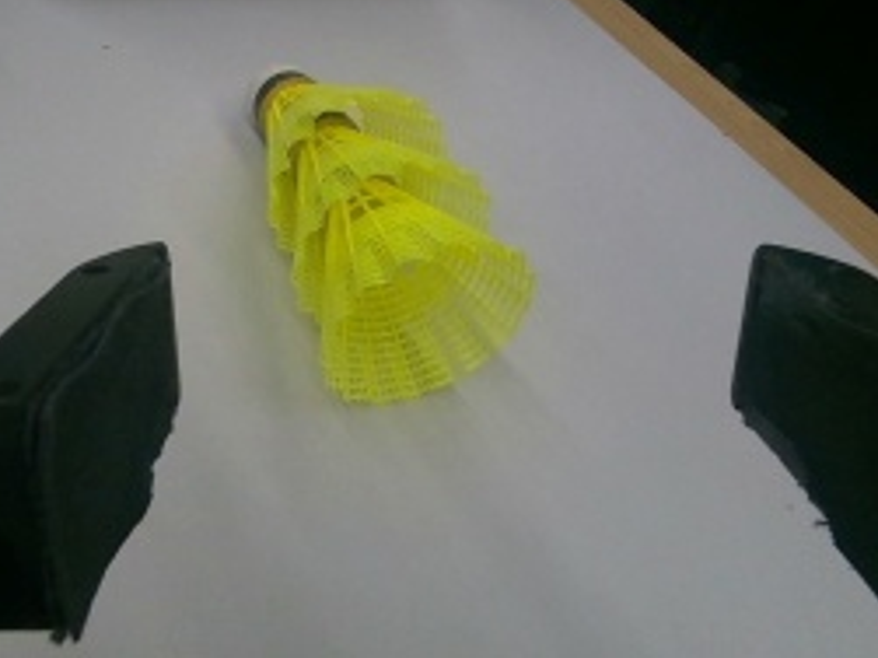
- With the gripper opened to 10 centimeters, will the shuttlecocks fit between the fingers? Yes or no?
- Yes.
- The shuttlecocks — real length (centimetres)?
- About 10.2 centimeters.
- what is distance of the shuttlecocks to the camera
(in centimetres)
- About 20.3 centimeters.
